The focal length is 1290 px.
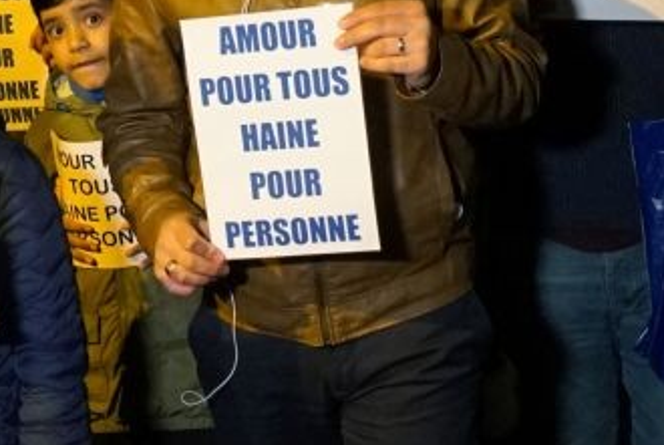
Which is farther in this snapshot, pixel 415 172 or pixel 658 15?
pixel 658 15

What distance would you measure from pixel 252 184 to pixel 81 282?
3.82 ft

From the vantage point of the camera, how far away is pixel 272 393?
2.64 m

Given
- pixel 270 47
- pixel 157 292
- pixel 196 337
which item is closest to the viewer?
pixel 270 47

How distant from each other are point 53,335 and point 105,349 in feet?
2.70

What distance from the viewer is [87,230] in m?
3.44

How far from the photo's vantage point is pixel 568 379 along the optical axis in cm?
325

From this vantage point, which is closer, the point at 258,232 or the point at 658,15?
the point at 258,232

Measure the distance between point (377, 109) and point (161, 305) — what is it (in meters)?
1.17

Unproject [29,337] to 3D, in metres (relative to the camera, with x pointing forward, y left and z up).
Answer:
(2.64, 0.62, -0.23)

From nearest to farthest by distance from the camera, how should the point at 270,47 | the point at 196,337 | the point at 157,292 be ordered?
the point at 270,47 → the point at 196,337 → the point at 157,292

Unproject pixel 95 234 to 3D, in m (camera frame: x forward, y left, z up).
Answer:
(3.44, 0.63, -0.03)

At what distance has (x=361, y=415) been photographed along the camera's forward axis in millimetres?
2615

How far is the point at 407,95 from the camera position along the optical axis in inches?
93.5

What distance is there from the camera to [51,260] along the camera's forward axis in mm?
2651

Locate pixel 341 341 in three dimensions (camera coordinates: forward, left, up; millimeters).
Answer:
(2557, -17, -231)

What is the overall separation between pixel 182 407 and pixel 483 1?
1469 mm

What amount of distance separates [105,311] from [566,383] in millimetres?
1213

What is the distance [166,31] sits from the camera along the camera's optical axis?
2.63m

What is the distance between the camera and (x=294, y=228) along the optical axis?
2.45 metres

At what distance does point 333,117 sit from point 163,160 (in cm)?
45

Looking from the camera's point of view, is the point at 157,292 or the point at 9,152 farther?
the point at 157,292

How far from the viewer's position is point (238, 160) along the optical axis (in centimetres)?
245
